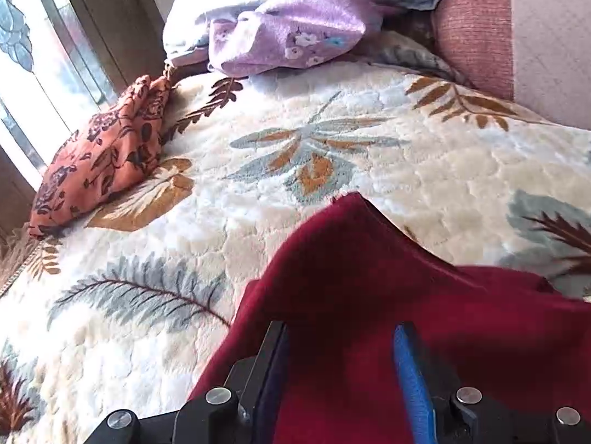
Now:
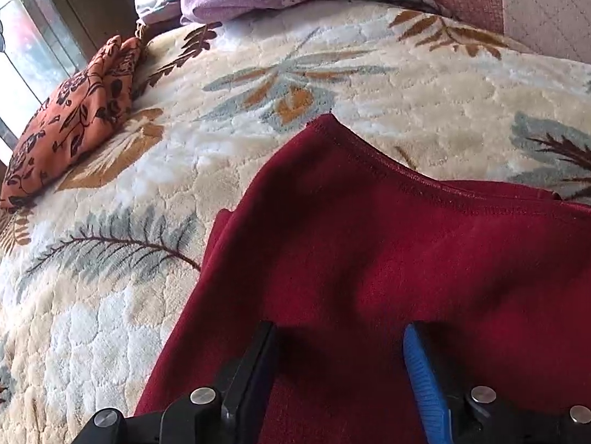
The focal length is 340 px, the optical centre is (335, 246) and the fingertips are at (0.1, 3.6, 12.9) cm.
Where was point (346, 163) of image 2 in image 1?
[365, 243]
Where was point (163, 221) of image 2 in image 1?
[195, 277]
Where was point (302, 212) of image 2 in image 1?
[322, 285]
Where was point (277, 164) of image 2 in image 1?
[301, 238]
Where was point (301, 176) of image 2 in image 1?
[323, 251]
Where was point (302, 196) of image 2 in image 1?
[322, 270]
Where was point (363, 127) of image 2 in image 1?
[377, 203]
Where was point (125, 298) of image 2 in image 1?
[159, 344]
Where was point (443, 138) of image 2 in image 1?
[447, 217]
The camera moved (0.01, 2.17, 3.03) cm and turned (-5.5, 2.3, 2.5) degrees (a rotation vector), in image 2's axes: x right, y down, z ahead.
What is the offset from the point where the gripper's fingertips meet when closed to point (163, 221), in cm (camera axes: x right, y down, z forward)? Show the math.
Match in image 1: (195, 277)
Lens distortion: too large to triangulate
Depth: about 20.5 cm
Right of the camera: about -11.5 cm
Down from the camera: about -1.7 cm
From the fingertips = (right, down, depth) - fingertips = (-11.5, -1.7, 20.5) - (0.1, 3.6, 12.9) = (-11.6, -5.3, 7.6) cm
Would the fingertips close on that exact spot? no
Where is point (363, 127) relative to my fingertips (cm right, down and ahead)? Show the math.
Match in image 1: (377, 203)
Lens distortion: too large to triangulate
Depth: about 20.9 cm
Right of the camera: about 1.8 cm
Down from the camera: about -7.7 cm
From the fingertips = (right, down, depth) - fingertips = (1.8, -7.7, 20.9) - (0.1, 3.6, 12.9) = (1.7, -11.3, 8.0) cm
Would the fingertips close on that exact spot? no
